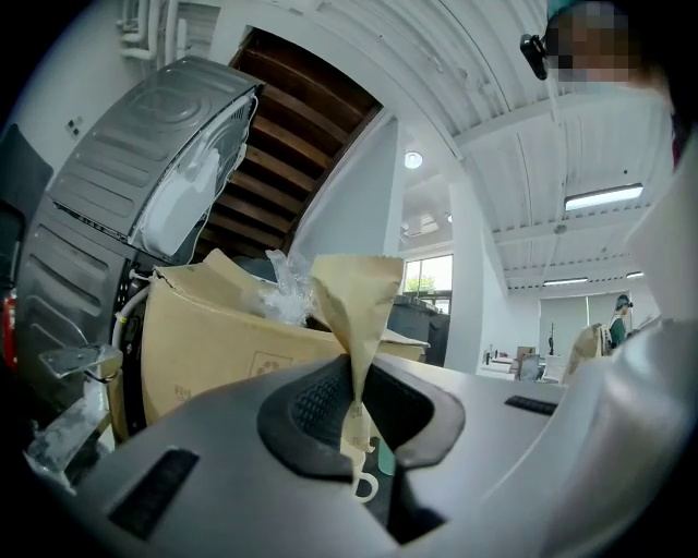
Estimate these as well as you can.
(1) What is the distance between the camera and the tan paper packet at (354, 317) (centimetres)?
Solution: 8.6
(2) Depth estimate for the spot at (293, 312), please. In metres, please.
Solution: 0.324
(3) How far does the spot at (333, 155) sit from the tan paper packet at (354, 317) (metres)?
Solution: 1.751
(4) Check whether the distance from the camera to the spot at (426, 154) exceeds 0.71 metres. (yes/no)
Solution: Yes
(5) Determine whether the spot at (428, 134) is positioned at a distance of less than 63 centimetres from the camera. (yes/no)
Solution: No
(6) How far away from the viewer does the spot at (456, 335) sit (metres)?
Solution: 1.071
